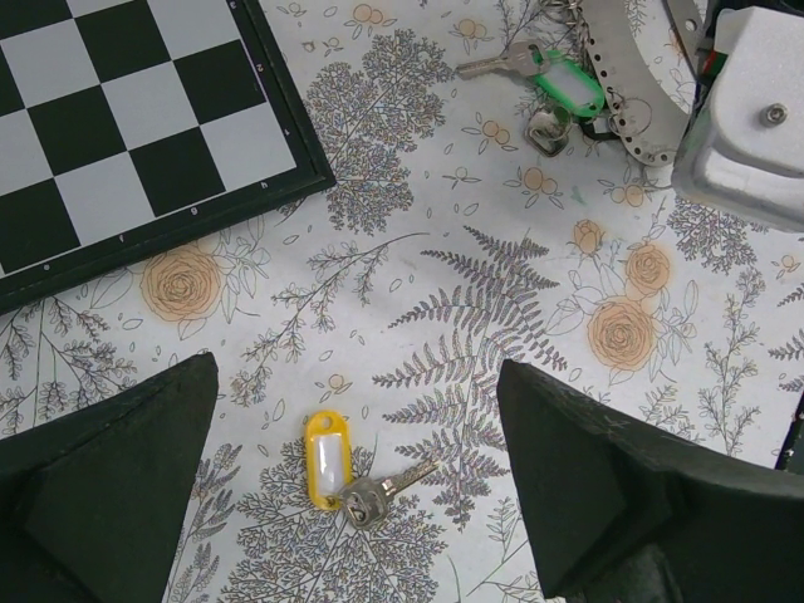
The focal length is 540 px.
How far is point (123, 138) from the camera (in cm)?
25.5
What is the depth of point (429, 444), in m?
0.28
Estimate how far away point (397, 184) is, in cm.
29.1
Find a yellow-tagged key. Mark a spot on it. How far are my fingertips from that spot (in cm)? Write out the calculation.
Where the fingertips would meet: pixel (353, 375), depth ≈ 14.9 cm
Yellow-tagged key: pixel (327, 446), depth ≈ 26.7 cm
Forward = object depth − fingertip depth = 26.7 − 14.9 = 11.8 cm
Right of the fingertips ≈ -1.5 cm
Down from the fingertips ≈ 5.0 cm
Straight-line distance = √(forward² + right² + down²) = √(11.8² + (-1.5)² + 5.0²) = 12.9 cm
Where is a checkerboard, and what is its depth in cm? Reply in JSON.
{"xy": [43, 122], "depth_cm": 25.1}
